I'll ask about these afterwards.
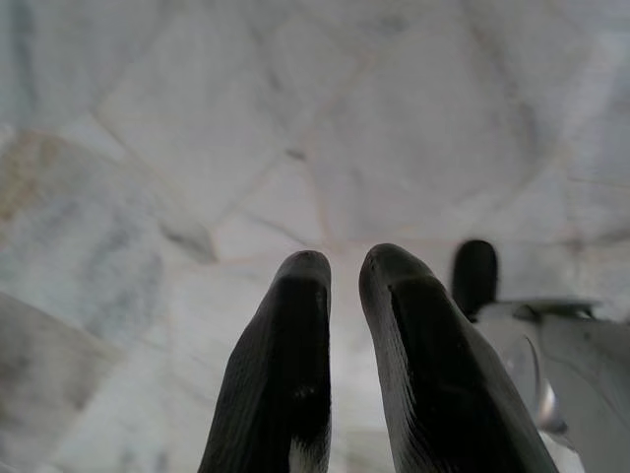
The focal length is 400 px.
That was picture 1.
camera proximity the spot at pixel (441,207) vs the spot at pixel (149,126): The spot at pixel (441,207).
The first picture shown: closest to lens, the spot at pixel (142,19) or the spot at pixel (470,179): The spot at pixel (470,179).
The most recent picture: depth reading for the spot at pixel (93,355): 82.8 cm.
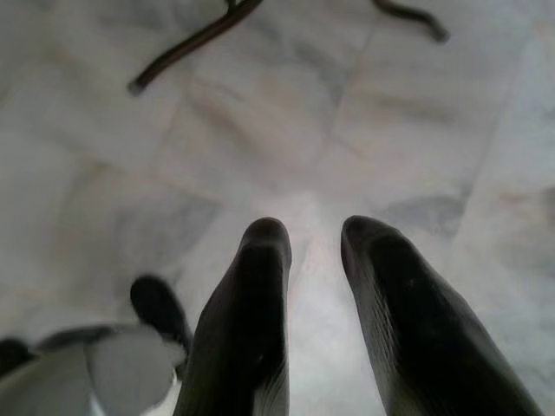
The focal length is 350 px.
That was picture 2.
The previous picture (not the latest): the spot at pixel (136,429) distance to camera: 81.9 cm.
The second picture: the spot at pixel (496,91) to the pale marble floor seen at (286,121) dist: 52.8 cm.
